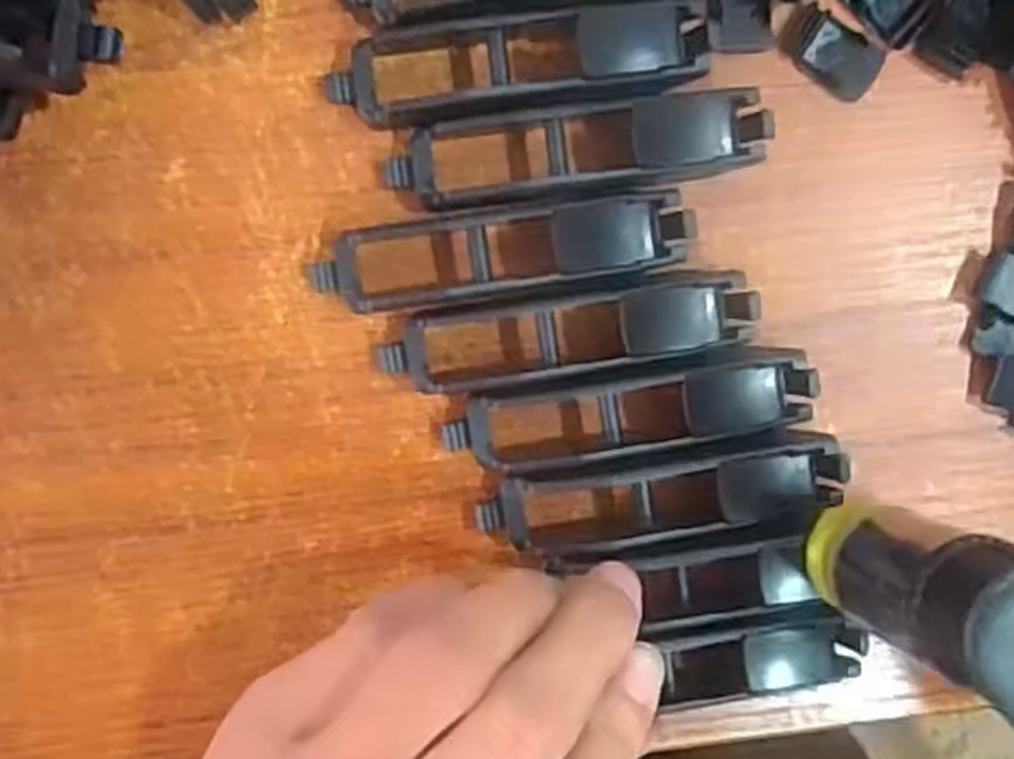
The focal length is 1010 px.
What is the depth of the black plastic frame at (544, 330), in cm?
21.1
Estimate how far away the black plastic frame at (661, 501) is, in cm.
21.3
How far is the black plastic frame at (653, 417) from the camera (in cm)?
21.1
